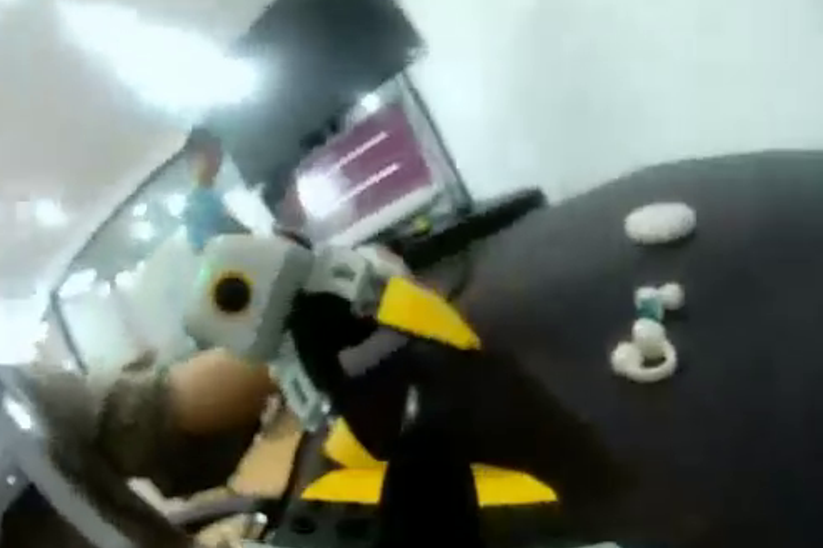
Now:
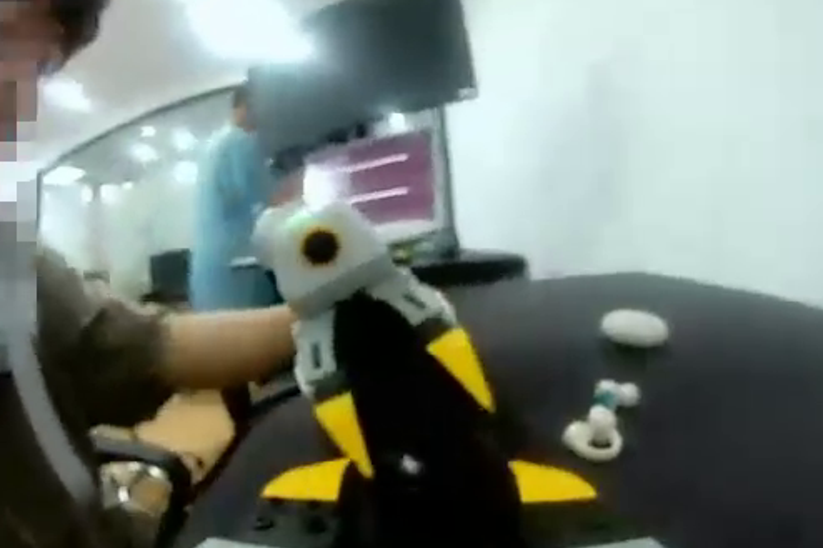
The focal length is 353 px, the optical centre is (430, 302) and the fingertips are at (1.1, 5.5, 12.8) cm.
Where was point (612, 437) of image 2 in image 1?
[665, 350]
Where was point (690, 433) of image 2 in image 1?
[747, 322]
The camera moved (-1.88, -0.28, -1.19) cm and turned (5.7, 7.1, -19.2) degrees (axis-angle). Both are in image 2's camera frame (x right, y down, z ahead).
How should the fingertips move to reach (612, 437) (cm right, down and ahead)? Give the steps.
Same point in image 1: (665, 350)
Lens distortion: large, but it has little effect on this depth
With the camera's turn undone = (665, 350) rotated by (-5.7, -7.1, 19.2) degrees = (580, 447)
Parallax in x = 580 − 612 = -32 px
Pixels from centre = 580 − 430 = 150 px
Depth = (focal length × move right − pixels from centre × move ahead) ÷ parallax = (353 × (-1.88) − 150 × (-1.19)) ÷ (-32) = (-663.64 − (-178.5)) ÷ (-32) = -485.14 ÷ (-32) = 15.2 cm
Right of the camera ≈ 9.2 cm
Down from the camera ≈ 6.8 cm
Offset = (right, down, depth) − fingertips = (9.2, 6.8, 15.2) − (1.1, 5.5, 12.8) = (8.1, 1.3, 2.4) cm
Between the fingers? no
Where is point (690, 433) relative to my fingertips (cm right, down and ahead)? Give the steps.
Same point in image 1: (747, 322)
Lens distortion: too large to triangulate
Depth by eye ≈ 13.5 cm
Right of the camera ≈ 13.3 cm
Down from the camera ≈ 6.7 cm
Offset = (right, down, depth) − fingertips = (13.3, 6.7, 13.5) − (1.1, 5.5, 12.8) = (12.2, 1.2, 0.7) cm
Between the fingers? no
